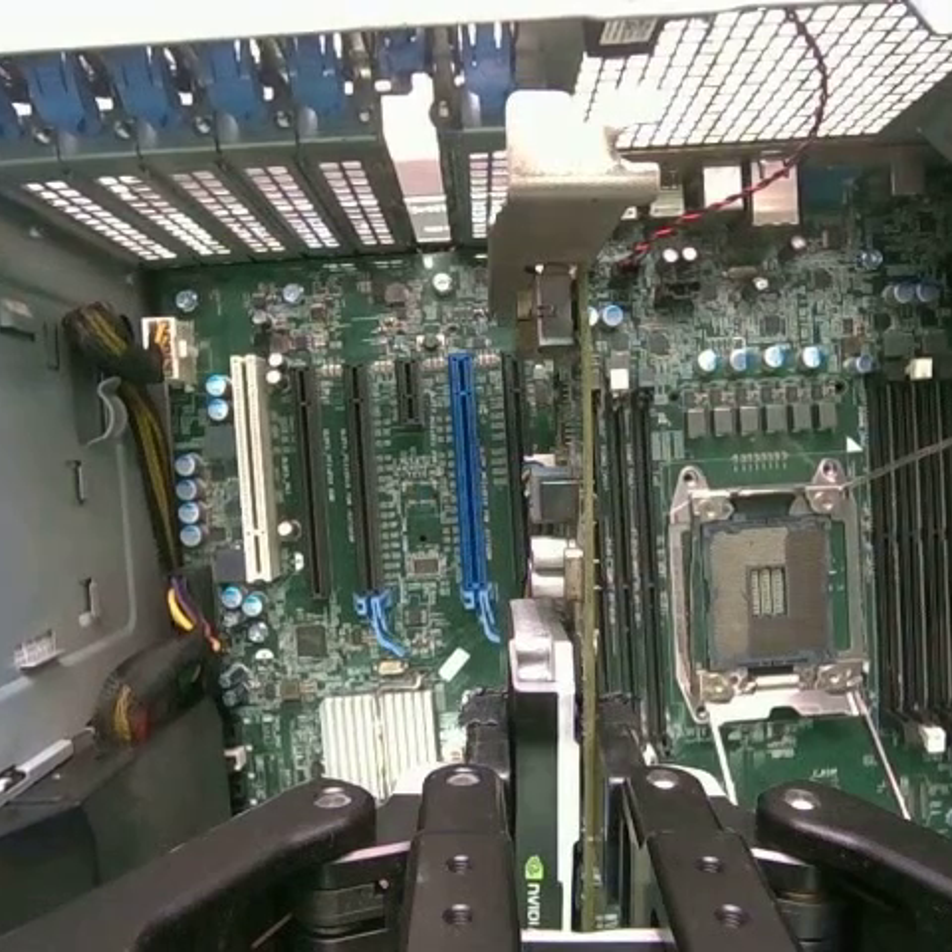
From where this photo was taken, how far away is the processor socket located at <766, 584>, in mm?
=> 314 millimetres
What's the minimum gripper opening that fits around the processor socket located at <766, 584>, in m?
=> 0.08 metres
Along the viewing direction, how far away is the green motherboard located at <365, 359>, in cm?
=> 31 centimetres
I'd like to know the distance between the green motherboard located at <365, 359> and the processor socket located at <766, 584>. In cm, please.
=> 18 centimetres
